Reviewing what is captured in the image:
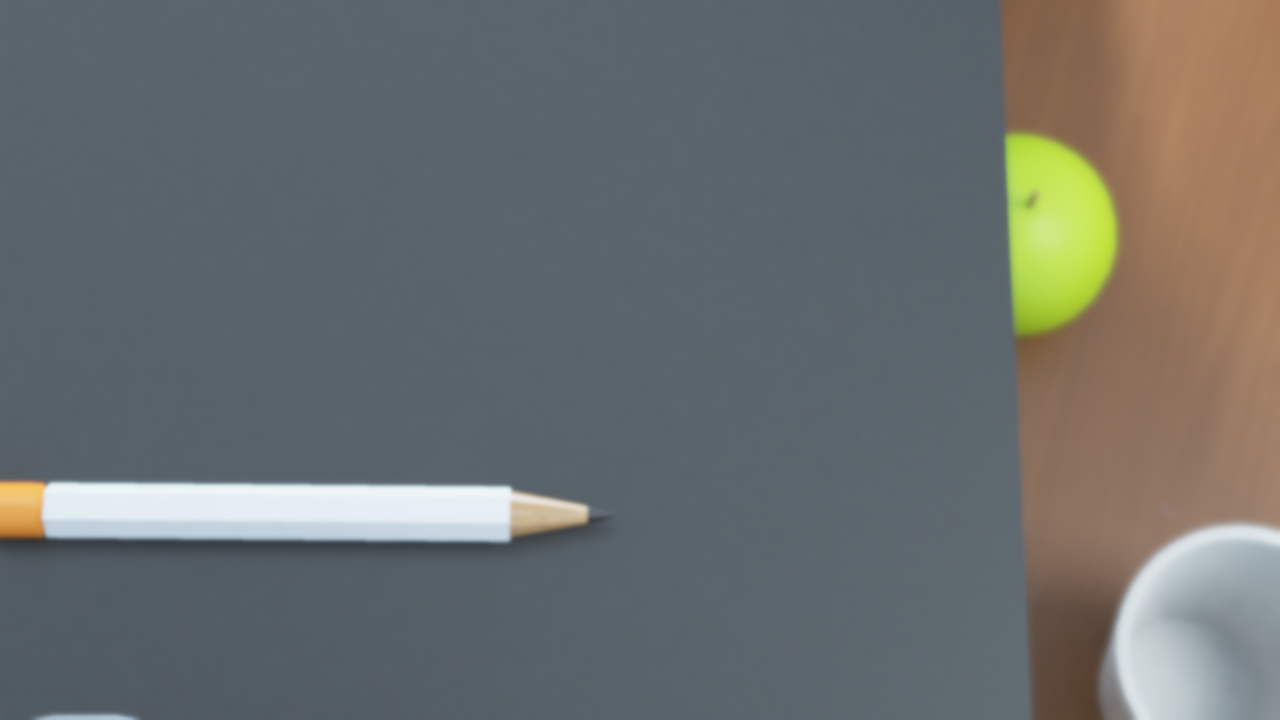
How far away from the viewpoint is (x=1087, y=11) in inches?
32.21

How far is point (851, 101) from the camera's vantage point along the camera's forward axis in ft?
1.269

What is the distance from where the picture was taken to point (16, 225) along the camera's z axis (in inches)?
14.87

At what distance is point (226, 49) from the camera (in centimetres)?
38.6

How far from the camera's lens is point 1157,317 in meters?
0.791

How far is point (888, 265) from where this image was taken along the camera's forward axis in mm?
380

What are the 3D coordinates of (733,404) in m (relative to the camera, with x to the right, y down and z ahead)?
(0.014, 0.007, 0.373)

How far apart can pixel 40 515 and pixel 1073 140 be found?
0.509m

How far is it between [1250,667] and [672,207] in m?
0.432

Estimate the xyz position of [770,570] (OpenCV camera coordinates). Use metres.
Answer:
(0.019, 0.031, 0.367)

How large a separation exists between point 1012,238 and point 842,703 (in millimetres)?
395

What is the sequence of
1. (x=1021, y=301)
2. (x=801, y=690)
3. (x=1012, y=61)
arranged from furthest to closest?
1. (x=1012, y=61)
2. (x=1021, y=301)
3. (x=801, y=690)

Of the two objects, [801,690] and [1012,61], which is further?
[1012,61]

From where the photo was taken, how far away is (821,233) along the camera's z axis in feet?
1.249

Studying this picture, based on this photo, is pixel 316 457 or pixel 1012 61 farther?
pixel 1012 61

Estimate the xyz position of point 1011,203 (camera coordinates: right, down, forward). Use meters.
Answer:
(0.110, -0.046, 0.740)

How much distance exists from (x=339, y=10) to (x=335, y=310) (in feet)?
0.159

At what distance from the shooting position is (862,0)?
15.41 inches

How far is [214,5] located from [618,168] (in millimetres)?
68

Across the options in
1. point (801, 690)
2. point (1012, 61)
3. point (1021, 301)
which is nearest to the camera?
point (801, 690)

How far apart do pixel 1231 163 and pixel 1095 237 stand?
3.34 inches

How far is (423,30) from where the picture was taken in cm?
38.8
